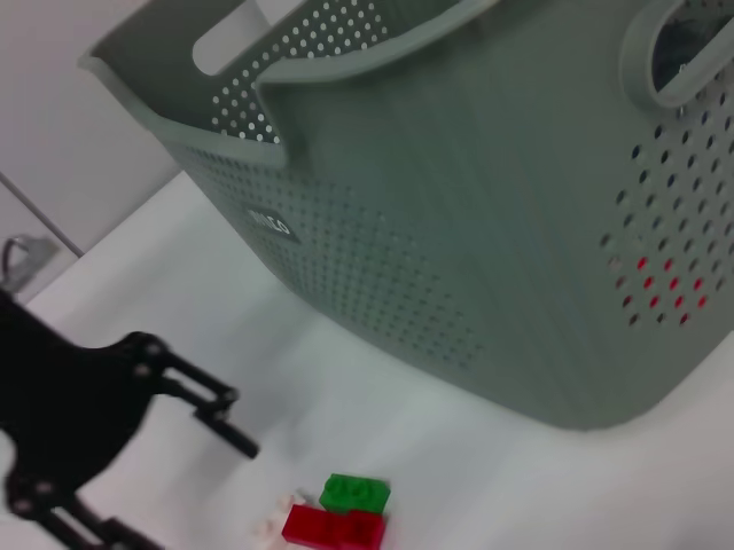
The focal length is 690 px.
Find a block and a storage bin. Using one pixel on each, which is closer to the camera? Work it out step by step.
Block: at (342, 510), depth ≈ 32.9 cm
Storage bin: at (459, 230), depth ≈ 22.1 cm
Comparison: 22.1 < 32.9
Closer to the camera: storage bin
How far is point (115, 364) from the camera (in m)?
0.326
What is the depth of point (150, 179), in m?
0.774
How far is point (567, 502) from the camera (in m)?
0.286
